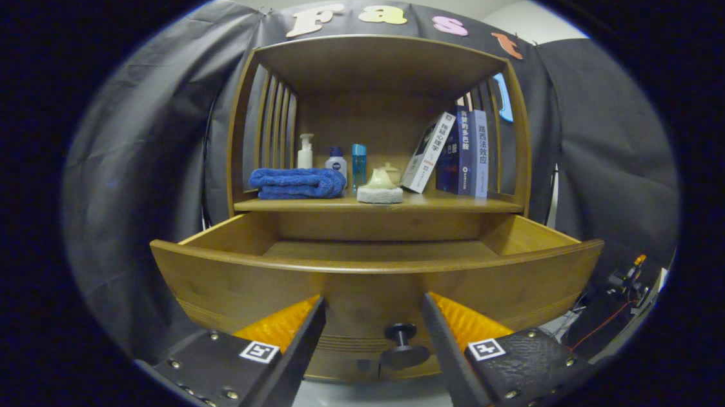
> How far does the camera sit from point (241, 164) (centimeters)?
33.4cm
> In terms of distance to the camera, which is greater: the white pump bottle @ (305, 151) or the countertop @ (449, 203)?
The white pump bottle
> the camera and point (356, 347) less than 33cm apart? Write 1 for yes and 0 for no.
1
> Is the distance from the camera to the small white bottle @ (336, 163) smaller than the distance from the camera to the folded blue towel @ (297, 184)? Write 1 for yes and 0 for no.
0
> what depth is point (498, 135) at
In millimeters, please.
386mm
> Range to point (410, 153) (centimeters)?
64.8cm
